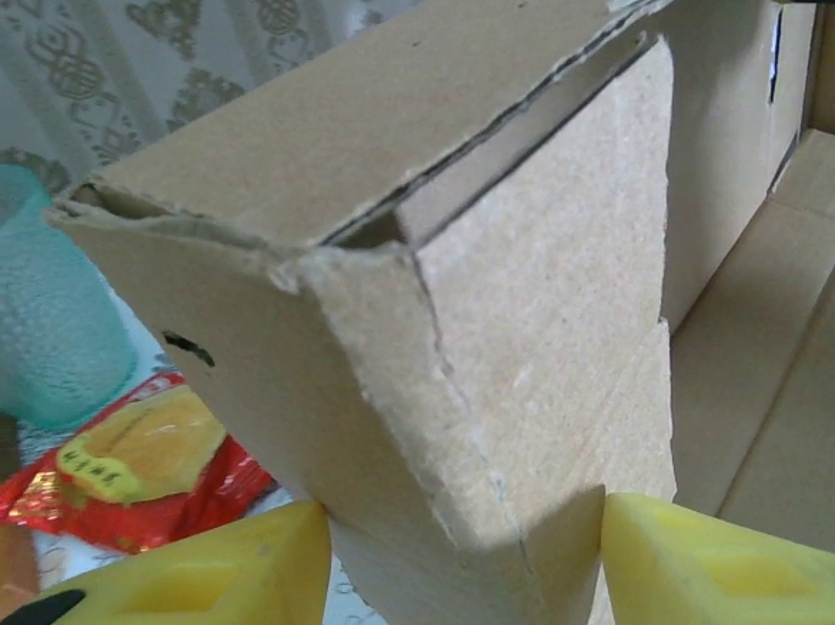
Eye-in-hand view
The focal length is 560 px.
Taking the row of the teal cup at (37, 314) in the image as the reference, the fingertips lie below it.
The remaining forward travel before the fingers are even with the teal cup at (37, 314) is 11.9 centimetres.
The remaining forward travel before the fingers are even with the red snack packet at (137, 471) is 8.3 centimetres.
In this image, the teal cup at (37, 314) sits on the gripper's left.
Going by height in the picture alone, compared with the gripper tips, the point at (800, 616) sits lower.
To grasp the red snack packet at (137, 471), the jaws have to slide left.
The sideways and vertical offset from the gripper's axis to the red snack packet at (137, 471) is 11.5 centimetres left and 6.2 centimetres down.
